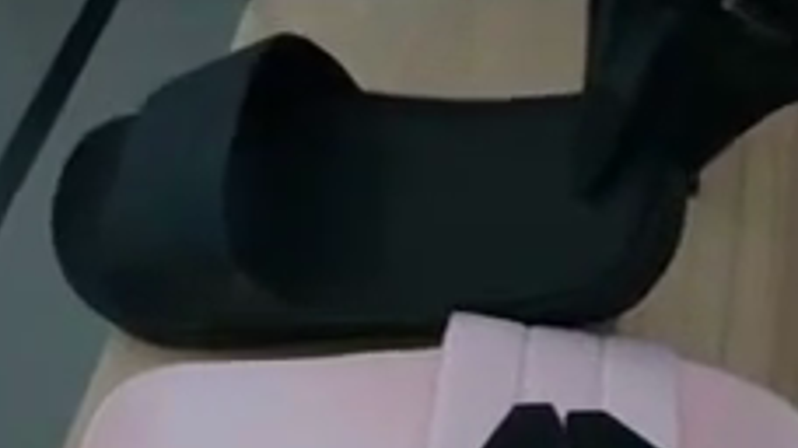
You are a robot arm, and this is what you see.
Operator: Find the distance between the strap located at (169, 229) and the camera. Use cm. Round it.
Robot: The camera is 39 centimetres from the strap located at (169, 229).
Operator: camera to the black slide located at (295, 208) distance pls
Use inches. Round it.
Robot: Somewhere near 16 inches.
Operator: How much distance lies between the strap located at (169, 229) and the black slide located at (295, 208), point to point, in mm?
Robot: ~47 millimetres
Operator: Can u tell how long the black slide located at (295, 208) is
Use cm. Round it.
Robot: Probably 22 centimetres.
